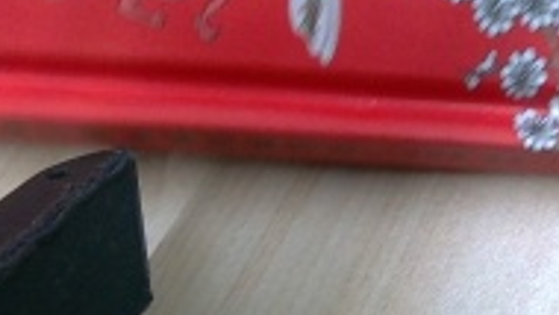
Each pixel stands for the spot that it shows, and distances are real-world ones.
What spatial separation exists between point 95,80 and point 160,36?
0.011 metres

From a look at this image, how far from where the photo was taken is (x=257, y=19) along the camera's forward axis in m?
0.094

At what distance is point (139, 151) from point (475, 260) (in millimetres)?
53

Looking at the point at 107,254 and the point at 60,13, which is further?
the point at 60,13

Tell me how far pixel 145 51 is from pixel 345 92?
0.097ft

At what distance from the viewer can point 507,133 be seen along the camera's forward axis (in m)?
0.086

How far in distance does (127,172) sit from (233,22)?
0.096 ft

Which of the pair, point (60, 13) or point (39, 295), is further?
point (60, 13)

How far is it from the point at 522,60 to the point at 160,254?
0.202ft

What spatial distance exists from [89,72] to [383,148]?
0.044 m

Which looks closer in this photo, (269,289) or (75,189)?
(75,189)

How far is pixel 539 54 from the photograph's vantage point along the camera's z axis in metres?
0.087

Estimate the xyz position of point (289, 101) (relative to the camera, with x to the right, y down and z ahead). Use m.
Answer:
(0.002, -0.008, 0.093)

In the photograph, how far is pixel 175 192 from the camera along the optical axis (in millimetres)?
104

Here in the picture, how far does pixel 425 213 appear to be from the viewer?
0.326ft

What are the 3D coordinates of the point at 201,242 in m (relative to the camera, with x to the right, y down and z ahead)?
(-0.011, 0.013, 0.102)

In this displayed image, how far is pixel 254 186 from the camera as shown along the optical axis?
10.4 centimetres

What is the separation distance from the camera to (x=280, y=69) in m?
0.093

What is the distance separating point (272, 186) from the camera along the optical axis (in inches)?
4.08

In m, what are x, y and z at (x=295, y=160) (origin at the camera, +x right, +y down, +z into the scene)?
(0.003, 0.000, 0.101)

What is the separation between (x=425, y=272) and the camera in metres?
0.096
